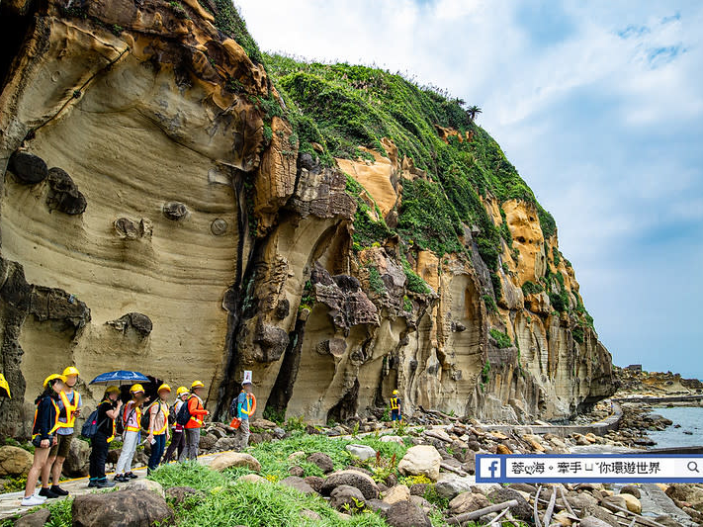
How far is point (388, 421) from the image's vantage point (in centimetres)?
1833

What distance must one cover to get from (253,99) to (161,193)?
3.39 metres

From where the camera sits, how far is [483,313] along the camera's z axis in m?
27.1

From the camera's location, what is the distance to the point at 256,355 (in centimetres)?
1349

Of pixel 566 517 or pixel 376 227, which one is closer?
pixel 566 517

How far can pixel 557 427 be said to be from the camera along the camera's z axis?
2726cm

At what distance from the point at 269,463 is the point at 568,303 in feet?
130

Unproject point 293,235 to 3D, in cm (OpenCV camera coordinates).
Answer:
(-165, -79, 1459)

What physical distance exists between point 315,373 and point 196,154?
24.4 ft

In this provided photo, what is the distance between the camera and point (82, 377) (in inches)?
421

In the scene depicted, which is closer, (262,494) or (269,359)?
(262,494)

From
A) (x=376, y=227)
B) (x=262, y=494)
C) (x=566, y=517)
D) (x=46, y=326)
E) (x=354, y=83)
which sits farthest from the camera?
(x=354, y=83)

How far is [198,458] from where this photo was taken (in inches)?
351

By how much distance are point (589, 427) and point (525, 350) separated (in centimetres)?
716

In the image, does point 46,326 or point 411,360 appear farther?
point 411,360

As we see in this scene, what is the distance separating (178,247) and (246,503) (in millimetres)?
8514

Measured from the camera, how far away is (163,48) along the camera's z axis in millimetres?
11312

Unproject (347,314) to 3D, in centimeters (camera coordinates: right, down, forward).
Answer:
(-12, 159, 1596)

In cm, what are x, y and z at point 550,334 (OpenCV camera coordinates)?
(1530, 547, 3972)

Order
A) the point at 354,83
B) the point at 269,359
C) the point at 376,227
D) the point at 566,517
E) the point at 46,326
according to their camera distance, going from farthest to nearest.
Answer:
the point at 354,83 > the point at 376,227 > the point at 269,359 > the point at 46,326 > the point at 566,517

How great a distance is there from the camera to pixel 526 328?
3674cm

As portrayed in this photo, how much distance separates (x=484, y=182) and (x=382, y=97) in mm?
11833

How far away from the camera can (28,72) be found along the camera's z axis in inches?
349
